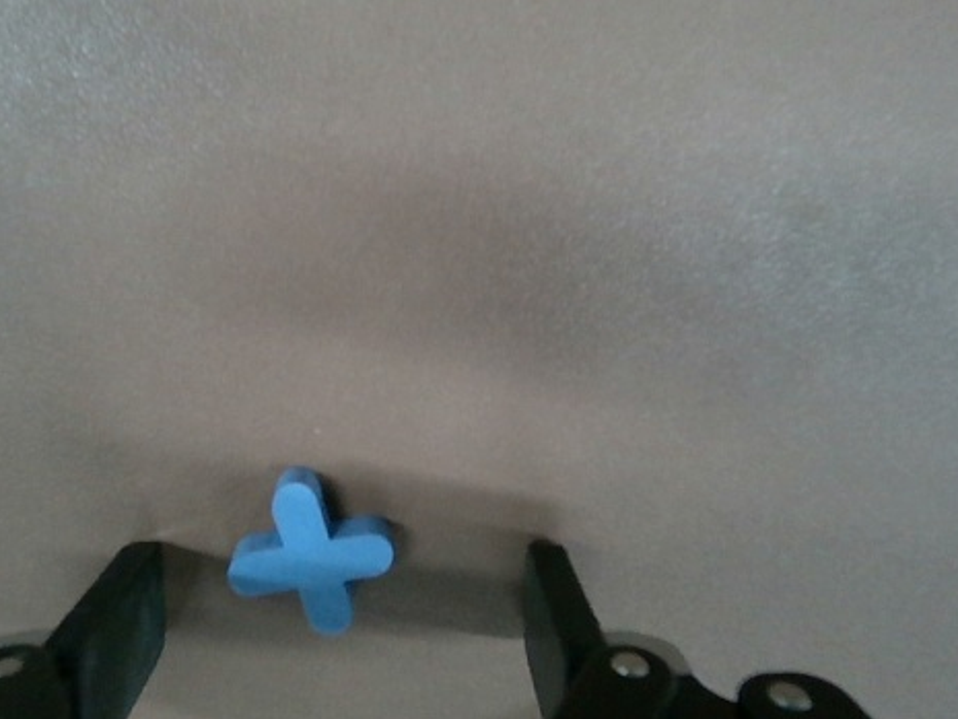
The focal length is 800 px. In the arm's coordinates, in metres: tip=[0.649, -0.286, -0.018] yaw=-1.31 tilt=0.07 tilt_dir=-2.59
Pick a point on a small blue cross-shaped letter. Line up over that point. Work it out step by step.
Small blue cross-shaped letter: pixel (312, 557)
Spot straight below the gripper: (343, 605)
Offset right in the image ≈ -0.005 m
Offset up in the image ≈ 0.022 m
Image right, in the arm's axes = (cos(yaw), sin(yaw)) = (cos(-1.31), sin(-1.31)) = (0.258, -0.966)
Image up, in the arm's axes = (-sin(yaw), cos(yaw)) = (0.966, 0.258)
Move = offset right × image right + offset up × image up = -0.005 × (0.258, -0.966) + 0.022 × (0.966, 0.258) = (0.020, 0.011) m
Target = tip + move = (0.649, -0.286) + (0.020, 0.011) = (0.669, -0.275) m
Distance to move = √(0.020² + 0.011²) = 0.023 m
Lined up already (within 0.02 m)? 0.023 ≥ 0.02, so no
